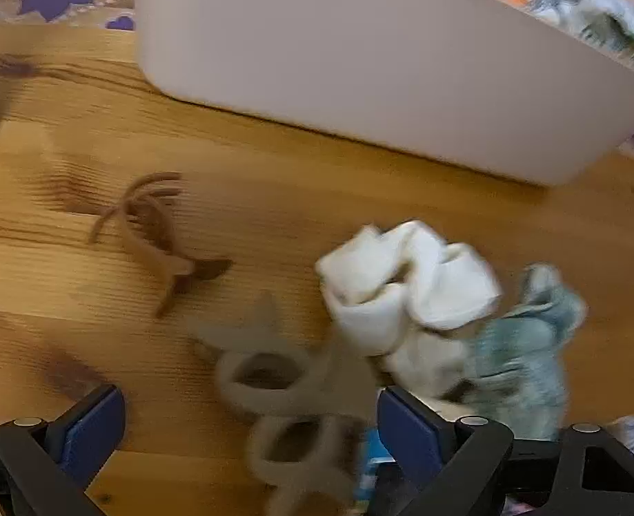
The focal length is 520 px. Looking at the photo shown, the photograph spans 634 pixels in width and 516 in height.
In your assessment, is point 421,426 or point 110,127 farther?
point 110,127

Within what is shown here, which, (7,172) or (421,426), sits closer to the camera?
(421,426)

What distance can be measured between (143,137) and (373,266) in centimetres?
11.8

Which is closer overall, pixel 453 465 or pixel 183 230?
pixel 453 465

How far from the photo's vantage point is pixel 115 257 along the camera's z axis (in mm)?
197

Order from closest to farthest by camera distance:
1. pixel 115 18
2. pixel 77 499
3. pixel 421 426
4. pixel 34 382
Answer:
pixel 77 499, pixel 421 426, pixel 34 382, pixel 115 18

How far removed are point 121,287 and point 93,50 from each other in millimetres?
133

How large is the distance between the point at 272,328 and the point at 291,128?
104 mm

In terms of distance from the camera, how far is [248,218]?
224 mm

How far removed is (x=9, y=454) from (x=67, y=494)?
0.017 m

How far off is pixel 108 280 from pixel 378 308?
10.5 cm

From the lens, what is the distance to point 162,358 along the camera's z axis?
18.9 cm

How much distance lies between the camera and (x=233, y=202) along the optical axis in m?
0.224

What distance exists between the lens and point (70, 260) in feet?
0.611

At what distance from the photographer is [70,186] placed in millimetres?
199

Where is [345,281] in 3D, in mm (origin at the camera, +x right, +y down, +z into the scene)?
(11, 9, 197)

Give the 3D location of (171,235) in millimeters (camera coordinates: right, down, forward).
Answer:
(-60, -10, 208)

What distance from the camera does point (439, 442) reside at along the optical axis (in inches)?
4.04

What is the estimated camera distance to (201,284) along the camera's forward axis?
20.4 centimetres

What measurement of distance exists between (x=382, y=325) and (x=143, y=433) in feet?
0.320

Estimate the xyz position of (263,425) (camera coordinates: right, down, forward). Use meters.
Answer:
(-0.019, 0.061, 0.180)

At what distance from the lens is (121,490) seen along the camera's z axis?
0.160 metres

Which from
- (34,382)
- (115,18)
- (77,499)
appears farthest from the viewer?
(115,18)
